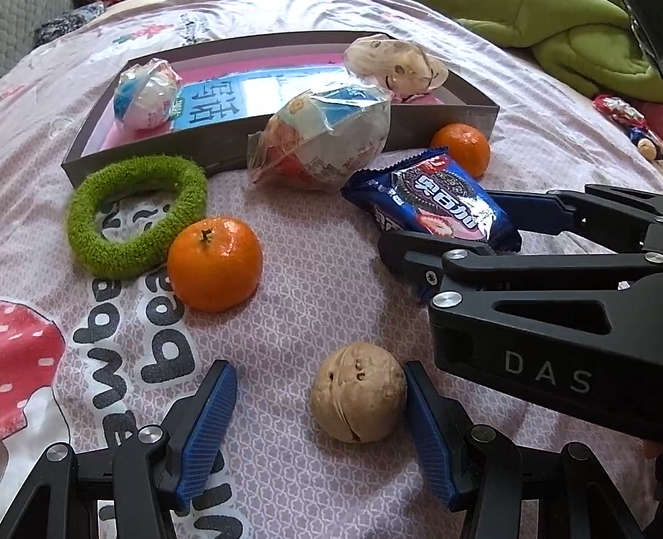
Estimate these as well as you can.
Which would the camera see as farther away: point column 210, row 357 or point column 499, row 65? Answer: Point column 499, row 65.
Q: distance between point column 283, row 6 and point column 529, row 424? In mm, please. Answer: About 725 millimetres.
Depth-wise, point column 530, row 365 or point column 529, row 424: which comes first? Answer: Point column 530, row 365.
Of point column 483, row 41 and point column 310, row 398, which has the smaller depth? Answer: Point column 310, row 398.
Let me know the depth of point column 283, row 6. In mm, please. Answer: About 514 millimetres.
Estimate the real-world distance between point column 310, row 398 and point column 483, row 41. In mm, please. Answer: About 595 millimetres.
